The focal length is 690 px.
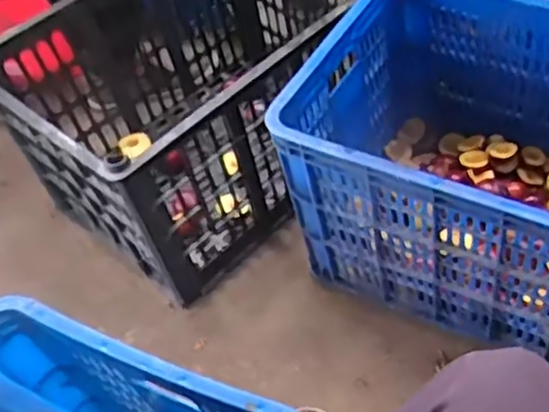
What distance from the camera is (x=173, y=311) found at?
1116 millimetres

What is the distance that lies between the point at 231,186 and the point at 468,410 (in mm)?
651

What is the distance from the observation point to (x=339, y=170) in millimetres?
840

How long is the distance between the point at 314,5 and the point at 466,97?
0.970 ft

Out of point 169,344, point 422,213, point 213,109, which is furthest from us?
point 169,344

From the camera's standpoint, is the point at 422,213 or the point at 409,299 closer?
the point at 422,213

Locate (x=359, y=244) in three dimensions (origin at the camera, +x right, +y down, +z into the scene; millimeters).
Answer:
(117, 53, 941)

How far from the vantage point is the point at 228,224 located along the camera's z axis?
42.50 inches

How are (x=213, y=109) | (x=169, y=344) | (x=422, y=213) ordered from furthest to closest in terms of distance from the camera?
(x=169, y=344), (x=213, y=109), (x=422, y=213)

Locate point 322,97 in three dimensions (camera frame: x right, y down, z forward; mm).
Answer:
(67, -142, 936)

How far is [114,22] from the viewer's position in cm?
116.9

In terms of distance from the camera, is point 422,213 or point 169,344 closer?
point 422,213

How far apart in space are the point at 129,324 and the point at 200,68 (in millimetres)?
483

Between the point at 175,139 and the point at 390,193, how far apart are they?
27.9 cm

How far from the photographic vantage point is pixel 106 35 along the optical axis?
1.168 meters

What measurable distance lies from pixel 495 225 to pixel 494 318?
19.9 cm

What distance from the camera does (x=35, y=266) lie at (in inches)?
46.14

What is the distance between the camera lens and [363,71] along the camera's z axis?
40.42 inches

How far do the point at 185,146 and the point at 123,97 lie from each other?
0.349m

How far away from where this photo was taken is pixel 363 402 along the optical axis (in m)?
0.910

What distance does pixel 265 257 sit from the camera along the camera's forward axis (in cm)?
112.5

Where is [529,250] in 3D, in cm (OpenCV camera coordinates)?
(29.2, 5.0, 75.3)
